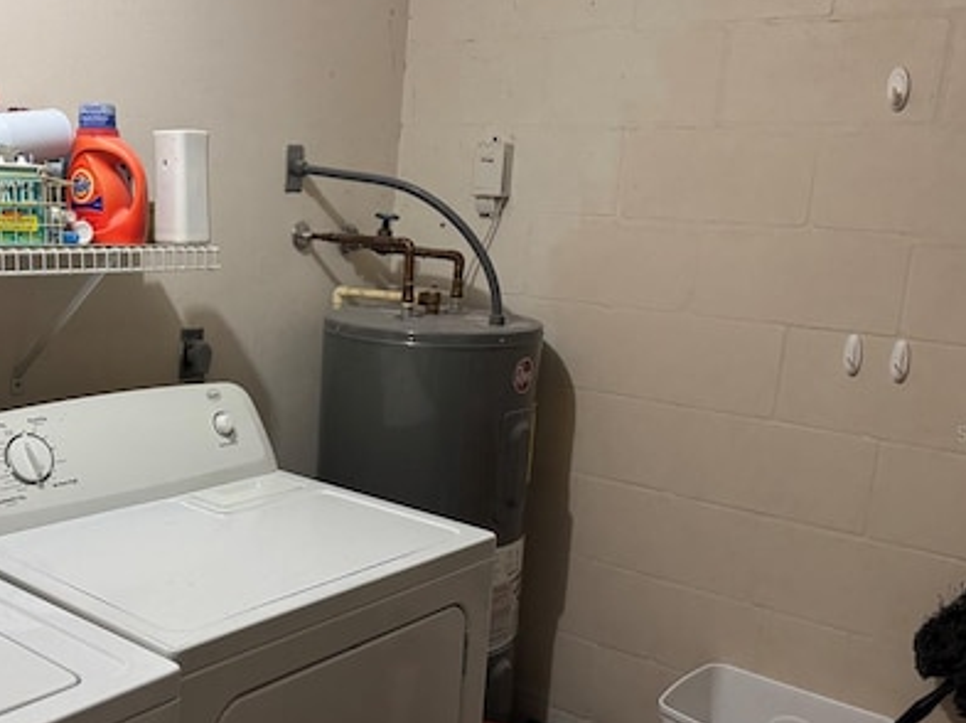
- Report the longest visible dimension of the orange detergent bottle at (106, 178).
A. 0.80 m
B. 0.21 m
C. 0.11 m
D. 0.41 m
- B
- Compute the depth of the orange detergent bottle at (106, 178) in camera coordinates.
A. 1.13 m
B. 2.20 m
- B
